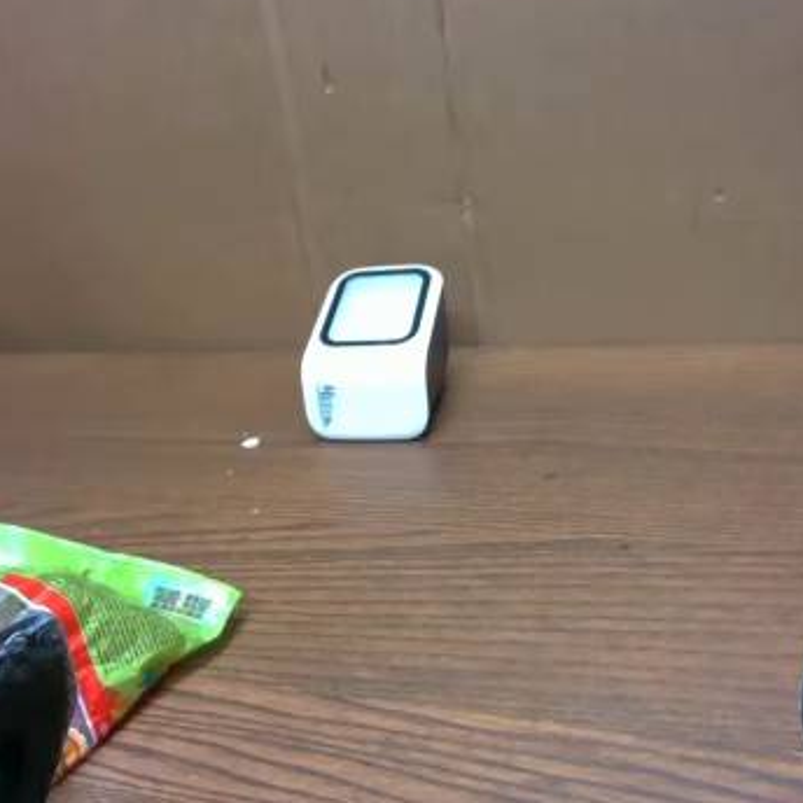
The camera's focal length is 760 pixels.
Check whether the green packet seen at (x=138, y=608) lies right of the TCP.
=> nope
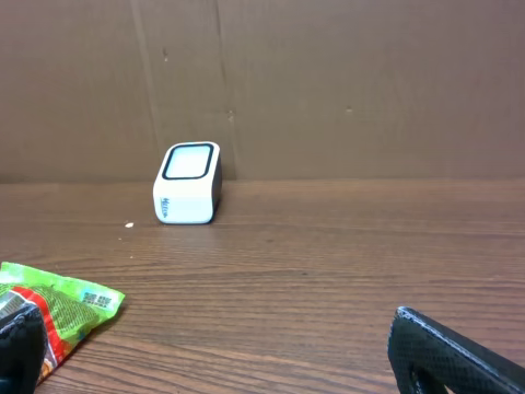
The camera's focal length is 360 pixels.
Check whether the green packet seen at (x=77, y=302) lies right of the TCP.
=> nope
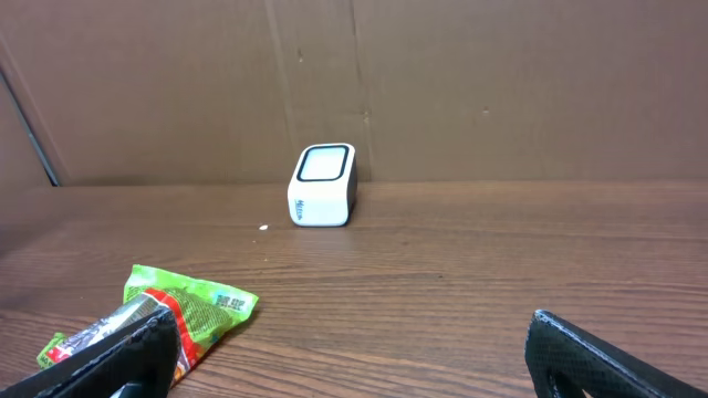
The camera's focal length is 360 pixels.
Check whether the green packet seen at (x=210, y=305) lies right of the TCP.
=> nope
